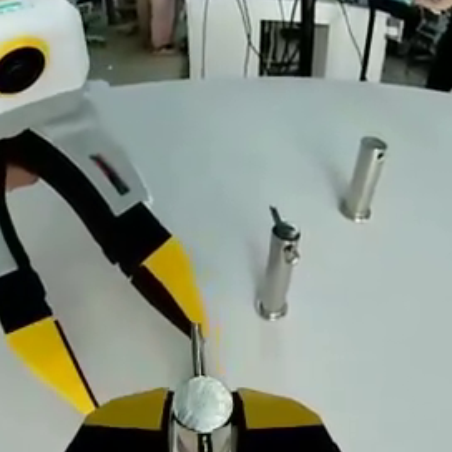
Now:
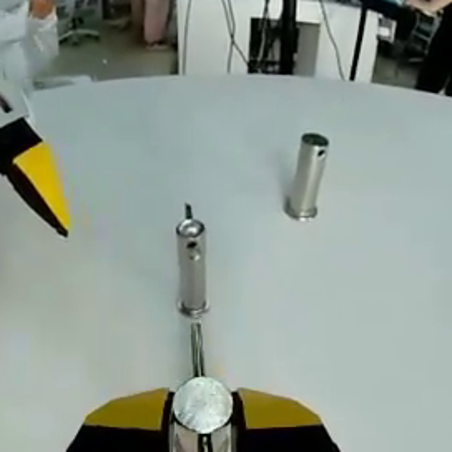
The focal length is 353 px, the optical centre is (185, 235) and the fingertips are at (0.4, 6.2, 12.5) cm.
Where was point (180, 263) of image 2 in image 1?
[270, 266]
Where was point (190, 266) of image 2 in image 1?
[282, 269]
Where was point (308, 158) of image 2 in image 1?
[367, 161]
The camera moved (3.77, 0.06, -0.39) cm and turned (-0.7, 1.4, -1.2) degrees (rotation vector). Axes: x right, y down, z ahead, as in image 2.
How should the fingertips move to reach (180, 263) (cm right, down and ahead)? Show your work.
Same point in image 1: (270, 266)
Lens distortion: small
Corrected for the turn = (270, 266) rotated by (0.7, -1.4, 1.2) degrees = (260, 263)
Parallax in x = 260 - 180 = 80 px
Pixels from centre = 260 - 185 = 75 px
Depth = (focal length * move right - pixels from centre * move ahead) / parallax = (353 * 3.77 - 75 * (-0.39)) / 80 = (1330.81 - (-29.25)) / 80 = 1360.06 / 80 = 17.0 cm
Right of the camera = (x - centre x) * depth / focal length = (180 - 185) * 17.0 / 353 = -0.2 cm
Down from the camera = (y - centre y) * depth / focal length = (263 - 235) * 17.0 / 353 = 1.3 cm
Offset = (right, down, depth) - fingertips = (-0.2, 1.3, 17.0) - (0.4, 6.2, 12.5) = (-0.6, -4.9, 4.5) cm
Between the fingers? no
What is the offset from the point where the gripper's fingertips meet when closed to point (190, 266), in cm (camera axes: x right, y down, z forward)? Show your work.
Same point in image 1: (282, 269)
Lens distortion: small
Corrected for the turn = (282, 269) rotated by (0.7, -1.4, 1.2) degrees = (272, 266)
Parallax in x = 272 - 190 = 82 px
Pixels from centre = 272 - 185 = 87 px
Depth = (focal length * move right - pixels from centre * move ahead) / parallax = (353 * 3.77 - 87 * (-0.39)) / 82 = (1330.81 - (-33.93)) / 82 = 1364.74 / 82 = 16.6 cm
Right of the camera = (x - centre x) * depth / focal length = (190 - 185) * 16.6 / 353 = 0.2 cm
Down from the camera = (y - centre y) * depth / focal length = (266 - 235) * 16.6 / 353 = 1.5 cm
Offset = (right, down, depth) - fingertips = (0.2, 1.5, 16.6) - (0.4, 6.2, 12.5) = (-0.2, -4.7, 4.1) cm
Between the fingers? no
